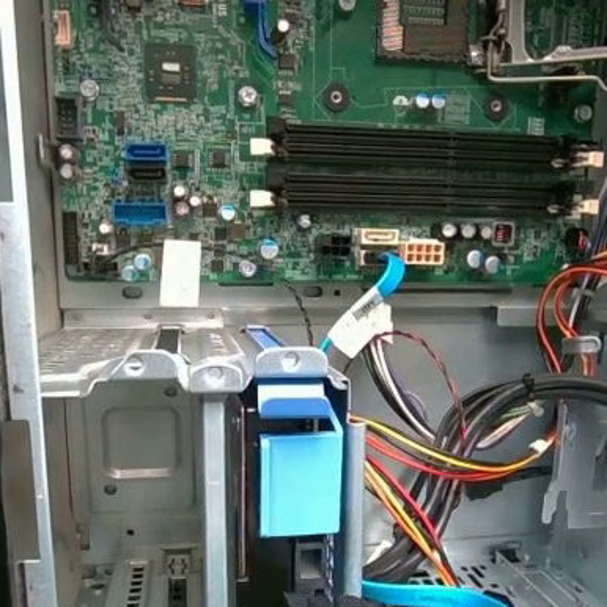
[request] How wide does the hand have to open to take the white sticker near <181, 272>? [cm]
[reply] 1.4 centimeters
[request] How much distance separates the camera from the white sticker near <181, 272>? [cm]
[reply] 22.1 centimeters
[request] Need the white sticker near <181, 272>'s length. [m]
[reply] 0.024 meters
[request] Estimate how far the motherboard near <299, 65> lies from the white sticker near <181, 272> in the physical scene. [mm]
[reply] 118 millimeters
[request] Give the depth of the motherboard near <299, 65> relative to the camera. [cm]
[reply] 26.8 centimeters
